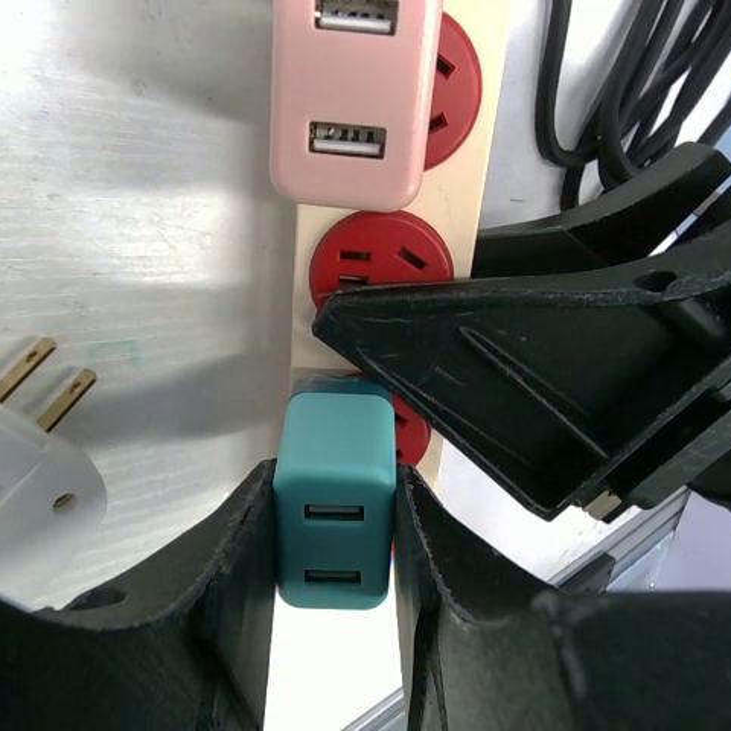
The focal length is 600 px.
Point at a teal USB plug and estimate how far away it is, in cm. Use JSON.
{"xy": [335, 480], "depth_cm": 12.0}
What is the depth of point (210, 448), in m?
0.18
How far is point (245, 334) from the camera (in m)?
0.17
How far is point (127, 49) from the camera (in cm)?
12.6
